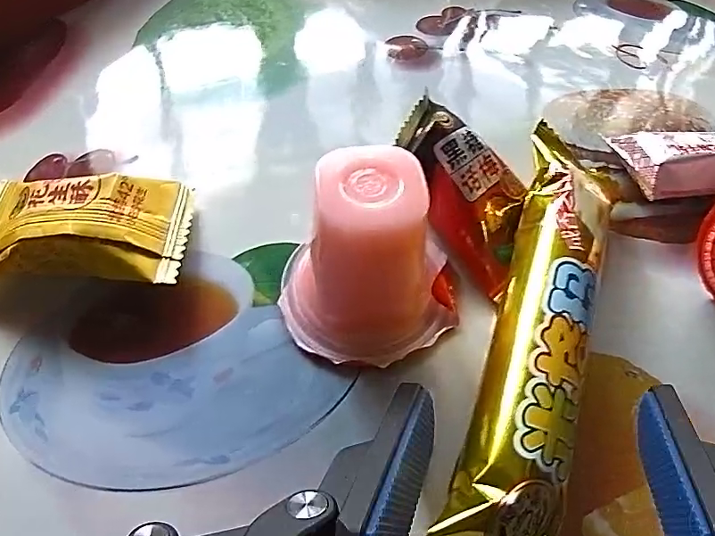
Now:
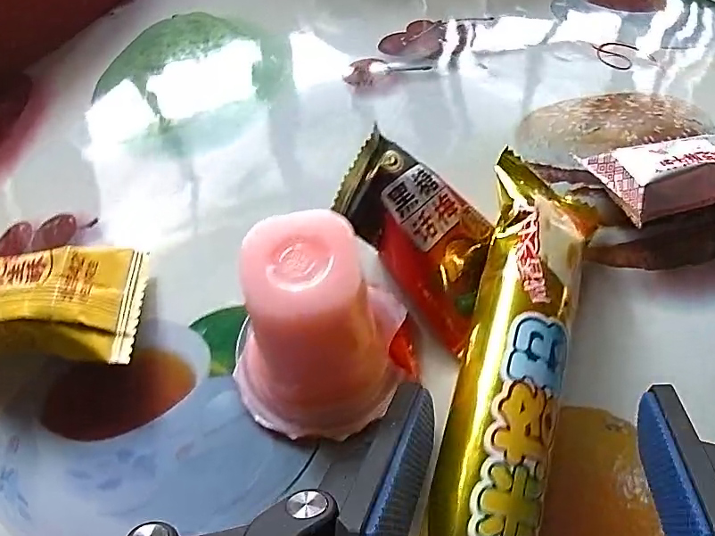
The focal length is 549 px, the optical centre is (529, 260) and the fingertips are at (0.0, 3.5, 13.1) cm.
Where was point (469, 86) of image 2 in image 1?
[494, 72]
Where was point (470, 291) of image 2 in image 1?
[506, 243]
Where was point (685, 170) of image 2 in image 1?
[696, 157]
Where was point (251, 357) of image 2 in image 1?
[302, 283]
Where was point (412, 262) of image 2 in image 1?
[457, 211]
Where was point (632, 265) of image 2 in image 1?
[648, 237]
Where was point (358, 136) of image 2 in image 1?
[402, 101]
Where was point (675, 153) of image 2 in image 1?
[688, 142]
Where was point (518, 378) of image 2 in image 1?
[558, 312]
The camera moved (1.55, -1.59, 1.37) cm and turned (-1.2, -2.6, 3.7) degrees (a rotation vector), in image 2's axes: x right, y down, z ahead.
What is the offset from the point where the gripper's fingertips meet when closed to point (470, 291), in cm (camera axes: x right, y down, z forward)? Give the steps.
In image 1: (506, 243)
Lens distortion: small
Without the rotation = (506, 243) rotated by (1.2, 2.6, -3.7) degrees = (529, 232)
Disparity in x = 529 − 470 = 59 px
Pixels from centre = 529 − 529 = 0 px
Depth = (focal length × move right − pixels from centre × move ahead) ÷ disparity = (549 × 1.55 − 0 × 1.37) ÷ 59 = (850.95 − 0) ÷ 59 = 850.95 ÷ 59 = 14.4 cm
Right of the camera = (x − centre x) × depth ÷ focal length = (470 − 529) × 14.4 ÷ 549 = -1.5 cm
Down from the camera = (y − centre y) × depth ÷ focal length = (291 − 260) × 14.4 ÷ 549 = 0.8 cm
Offset = (right, down, depth) − fingertips = (-1.5, 0.8, 14.4) − (0.0, 3.5, 13.1) = (-1.5, -2.7, 1.3) cm
Would closing now pinch that exact spot? no
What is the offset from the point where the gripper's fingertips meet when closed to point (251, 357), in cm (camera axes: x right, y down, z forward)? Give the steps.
In image 1: (302, 283)
Lens distortion: too large to triangulate
Depth by eye ≈ 12.1 cm
Right of the camera ≈ -6.8 cm
Down from the camera ≈ 2.4 cm
Offset = (right, down, depth) − fingertips = (-6.8, 2.4, 12.1) − (0.0, 3.5, 13.1) = (-6.8, -1.1, -1.0) cm
Would closing now pinch that exact spot? no
